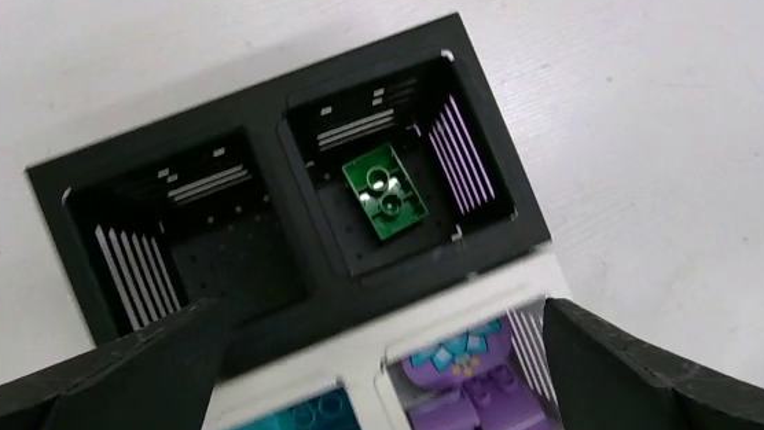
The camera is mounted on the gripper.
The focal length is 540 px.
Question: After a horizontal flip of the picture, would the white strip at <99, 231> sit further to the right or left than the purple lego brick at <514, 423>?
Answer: right

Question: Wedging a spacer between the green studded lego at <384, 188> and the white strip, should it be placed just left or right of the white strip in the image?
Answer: right

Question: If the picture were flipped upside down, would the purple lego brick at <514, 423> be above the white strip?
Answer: yes

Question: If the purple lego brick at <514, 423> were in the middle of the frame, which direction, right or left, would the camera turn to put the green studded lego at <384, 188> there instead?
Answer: left

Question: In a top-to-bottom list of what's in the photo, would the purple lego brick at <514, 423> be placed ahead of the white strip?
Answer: no

